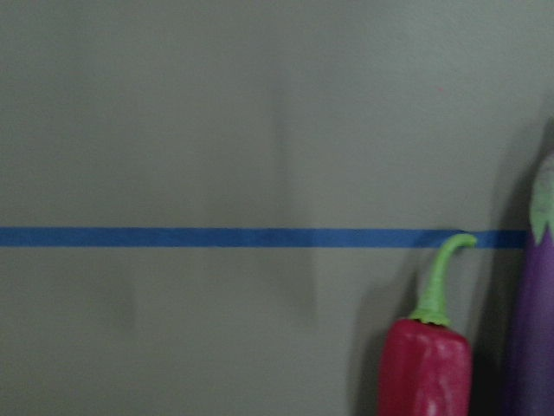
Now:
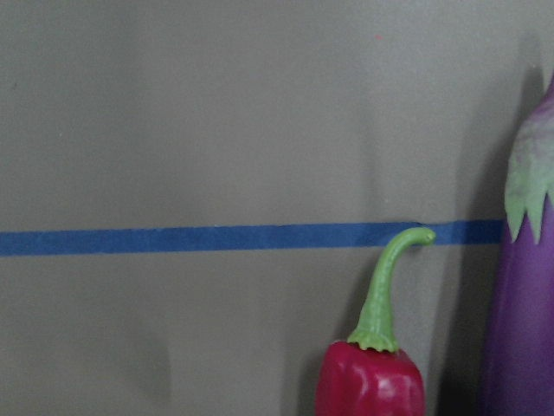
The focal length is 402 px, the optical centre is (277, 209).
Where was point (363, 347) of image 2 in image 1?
[424, 322]
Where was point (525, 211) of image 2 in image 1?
[547, 223]
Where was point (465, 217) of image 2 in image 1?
[496, 228]
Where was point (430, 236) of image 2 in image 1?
[474, 240]
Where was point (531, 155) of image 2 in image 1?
[552, 184]
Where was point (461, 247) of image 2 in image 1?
[493, 250]
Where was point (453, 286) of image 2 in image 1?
[486, 280]
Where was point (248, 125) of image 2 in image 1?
[335, 149]
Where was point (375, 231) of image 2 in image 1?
[429, 236]
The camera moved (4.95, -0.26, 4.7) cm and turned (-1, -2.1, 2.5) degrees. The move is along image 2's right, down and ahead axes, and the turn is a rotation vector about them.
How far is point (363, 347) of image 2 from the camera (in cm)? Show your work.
In image 1: (424, 322)
Lens distortion: small
Corrected for the turn = (424, 322) rotated by (1, 2.1, -2.5) degrees = (445, 309)
Disparity in x = 445 − 363 = 82 px
Pixels from centre = 445 − 277 = 168 px
Depth = (focal length × move right − pixels from centre × move ahead) / disparity = (402 × 4.95 − 168 × 4.7) / 82 = (1989.9 − 789.6) / 82 = 1200.3 / 82 = 14.6 cm
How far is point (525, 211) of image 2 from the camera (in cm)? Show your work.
In image 1: (547, 223)
Lens distortion: small
Corrected for the turn = (547, 223) rotated by (1, 2.1, -2.5) degrees = (569, 204)
Disparity in x = 569 − 525 = 44 px
Pixels from centre = 569 − 277 = 292 px
Depth = (focal length × move right − pixels from centre × move ahead) / disparity = (402 × 4.95 − 292 × 4.7) / 44 = (1989.9 − 1372.4) / 44 = 617.5 / 44 = 14.0 cm
